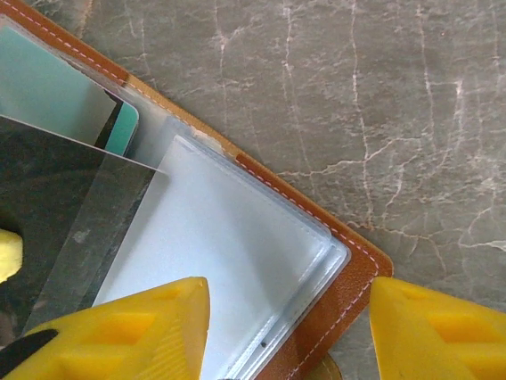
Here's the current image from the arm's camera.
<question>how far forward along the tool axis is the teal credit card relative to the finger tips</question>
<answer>approx. 3.9 cm</answer>
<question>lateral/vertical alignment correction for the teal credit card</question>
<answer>7.7 cm left, then 4.4 cm up</answer>
